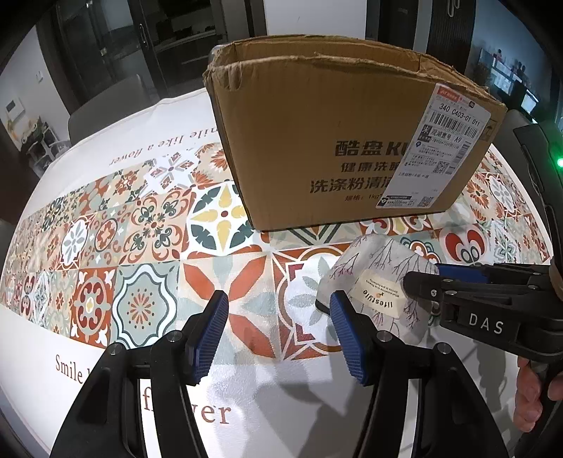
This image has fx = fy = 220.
the spot at pixel (x=288, y=318) z-depth - 6.6 inches
the spot at pixel (x=278, y=173) z-depth - 5.5 inches
the spot at pixel (x=380, y=261) z-depth - 6.8 inches
the spot at pixel (x=430, y=104) z-depth - 3.6 inches
the spot at pixel (x=265, y=321) z-depth - 6.6 inches
the spot at pixel (x=357, y=85) z-depth - 3.4 inches
